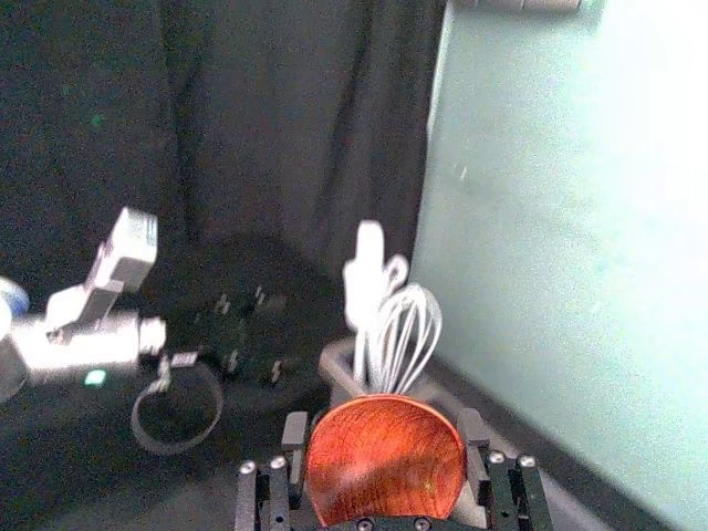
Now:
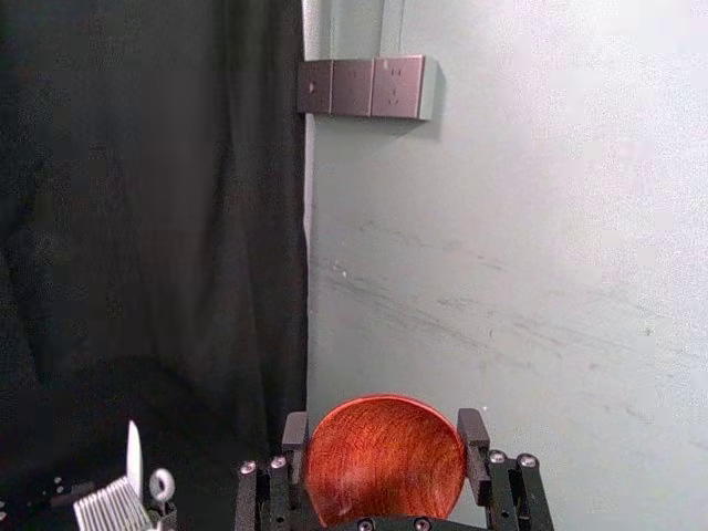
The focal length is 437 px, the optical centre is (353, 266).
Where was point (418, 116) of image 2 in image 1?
[578, 7]
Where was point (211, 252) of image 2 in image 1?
[339, 141]
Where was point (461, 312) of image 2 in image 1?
[586, 211]
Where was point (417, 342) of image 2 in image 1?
[532, 240]
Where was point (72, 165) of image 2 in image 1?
[233, 41]
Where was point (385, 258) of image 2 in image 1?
[510, 156]
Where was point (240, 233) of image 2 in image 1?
[367, 125]
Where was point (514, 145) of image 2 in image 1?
[686, 32]
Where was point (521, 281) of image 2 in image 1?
[661, 180]
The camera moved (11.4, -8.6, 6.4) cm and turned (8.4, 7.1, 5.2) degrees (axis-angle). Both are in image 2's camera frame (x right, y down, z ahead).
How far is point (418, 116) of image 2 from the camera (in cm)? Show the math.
Match in image 1: (578, 7)
Lens distortion: small
Without the rotation = (578, 7) rotated by (-8.4, -7.1, -5.2) degrees = (482, 83)
Shift in x = 482 - 418 = 64 px
Pixels from centre = 482 - 353 = 129 px
Depth = (focal length × move right - pixels from centre × move ahead) / shift = (437 × 11.4 - 129 × 6.4) / 64 = (4981.8 - 825.6) / 64 = 4156.2 / 64 = 64.9 cm
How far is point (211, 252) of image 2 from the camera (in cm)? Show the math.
Match in image 1: (339, 141)
Lens distortion: small
Without the rotation = (339, 141) rotated by (-8.4, -7.1, -5.2) degrees = (277, 211)
Shift in x = 277 - 211 = 66 px
Pixels from centre = 277 - 353 = -76 px
Depth = (focal length × move right - pixels from centre × move ahead) / shift = (437 × 11.4 - (-76) × 6.4) / 66 = (4981.8 - (-486.4)) / 66 = 5468.2 / 66 = 82.9 cm
